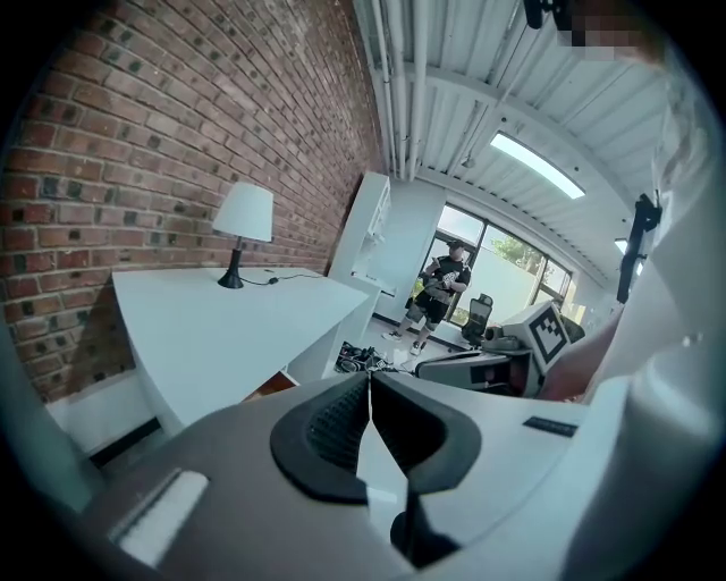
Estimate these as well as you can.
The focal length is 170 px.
distance from camera to the person @ (441, 289)? Round it.
Answer: 2.1 m.
please estimate depth for point (450, 170)
Round it.
Answer: 2.4 m.
Distance of point (401, 261) from the lens? Round it.
Answer: 2.9 m.
For the log: distance between the person @ (441, 289) and point (439, 163)? Round it.
Answer: 2.1 m.
